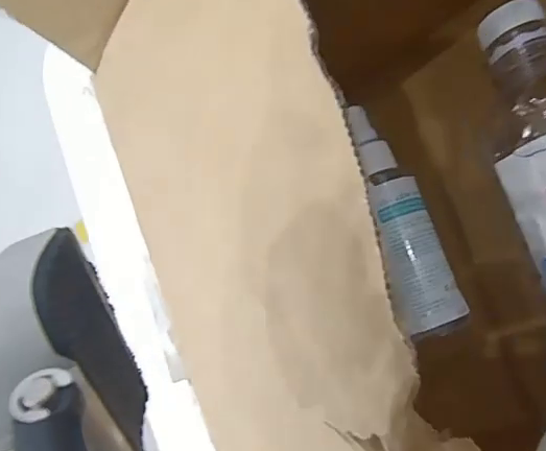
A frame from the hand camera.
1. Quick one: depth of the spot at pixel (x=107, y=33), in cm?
~21.3 centimetres
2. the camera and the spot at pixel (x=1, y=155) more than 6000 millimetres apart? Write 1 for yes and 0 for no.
0
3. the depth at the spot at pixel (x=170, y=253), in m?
~0.201 metres
